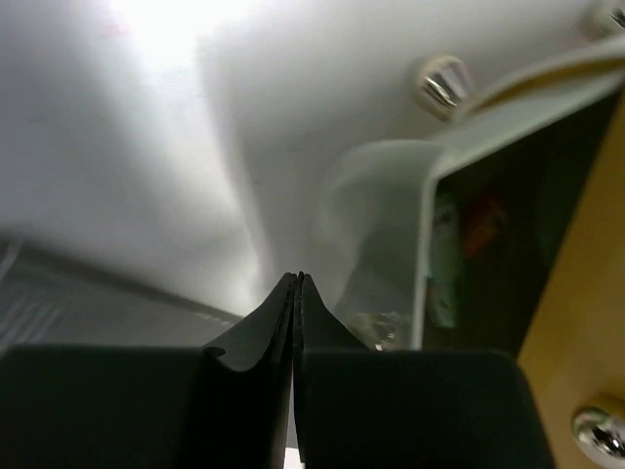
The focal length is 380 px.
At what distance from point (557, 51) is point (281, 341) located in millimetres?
236

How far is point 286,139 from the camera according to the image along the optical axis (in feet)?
0.540

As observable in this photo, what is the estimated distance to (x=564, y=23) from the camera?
0.680ft

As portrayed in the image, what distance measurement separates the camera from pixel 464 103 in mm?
156

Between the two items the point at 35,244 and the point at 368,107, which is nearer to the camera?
the point at 35,244

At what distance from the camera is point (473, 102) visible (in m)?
0.147

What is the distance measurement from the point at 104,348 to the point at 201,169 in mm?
128

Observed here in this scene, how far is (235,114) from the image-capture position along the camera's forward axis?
0.148 metres

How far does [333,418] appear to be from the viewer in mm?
30

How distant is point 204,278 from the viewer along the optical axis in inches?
7.22

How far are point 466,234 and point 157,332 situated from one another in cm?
16.1

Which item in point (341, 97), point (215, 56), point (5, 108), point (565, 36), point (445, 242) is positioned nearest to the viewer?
point (5, 108)

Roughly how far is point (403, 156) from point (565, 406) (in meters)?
0.123

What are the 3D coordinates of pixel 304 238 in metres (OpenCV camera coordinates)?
(-0.005, -0.001, 0.201)

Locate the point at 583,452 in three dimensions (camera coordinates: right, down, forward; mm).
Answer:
(99, 78, 139)

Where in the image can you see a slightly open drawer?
[426,234]

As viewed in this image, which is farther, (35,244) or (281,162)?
(281,162)

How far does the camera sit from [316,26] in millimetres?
145
